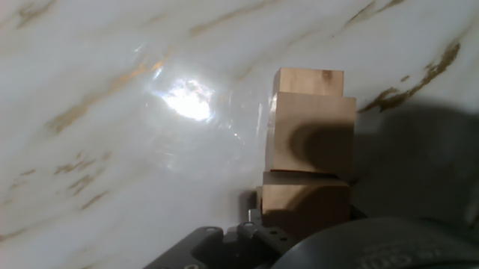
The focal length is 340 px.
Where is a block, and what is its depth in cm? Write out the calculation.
Location: (307, 197)
Endpoints: (262, 205), (349, 205)
Apparent span = 349 - 262 = 87 px
Physical span ~ 4.5 cm
Distance from the camera = focal length * physical span / apparent span = 340 * 4.5 / 87 = 17.6 cm
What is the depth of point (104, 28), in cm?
29.9
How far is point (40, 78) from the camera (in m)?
0.30
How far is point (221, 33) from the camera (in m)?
0.30
